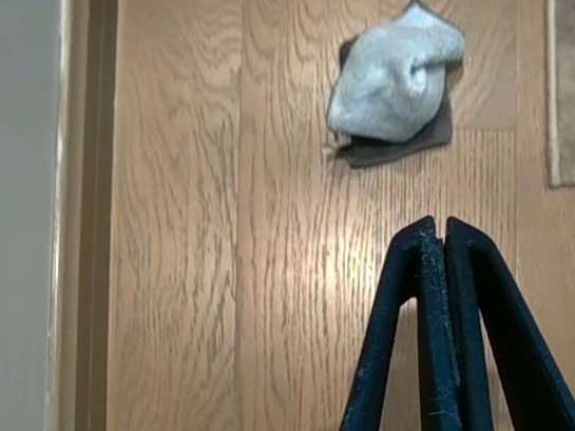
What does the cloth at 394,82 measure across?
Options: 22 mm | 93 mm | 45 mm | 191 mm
93 mm
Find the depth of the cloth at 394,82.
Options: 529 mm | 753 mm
529 mm
